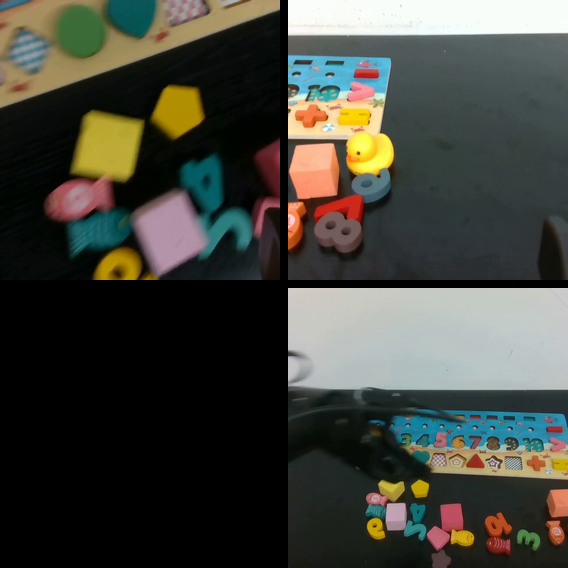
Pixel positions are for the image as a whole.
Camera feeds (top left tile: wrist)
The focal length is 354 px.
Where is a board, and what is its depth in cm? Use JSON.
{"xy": [112, 52], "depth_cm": 25.5}
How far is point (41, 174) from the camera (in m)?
0.243
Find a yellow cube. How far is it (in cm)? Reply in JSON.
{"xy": [107, 146], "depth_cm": 23.2}
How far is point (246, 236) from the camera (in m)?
0.255
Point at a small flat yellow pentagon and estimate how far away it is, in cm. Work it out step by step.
Location: (178, 109)
Opposite edges: (163, 88), (191, 129)
Span in pixels = √((191 − 163)² + (129 − 88)²) = 50 px
Actual span ≈ 3.5 cm
Depth = focal length × actual span / span in pixels = 354 × 3.5 / 50 = 24.8 cm
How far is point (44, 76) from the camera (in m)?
0.246
